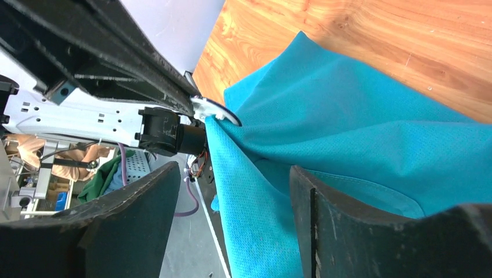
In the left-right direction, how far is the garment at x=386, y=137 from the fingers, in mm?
right: 101
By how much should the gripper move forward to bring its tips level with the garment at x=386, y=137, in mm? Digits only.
24
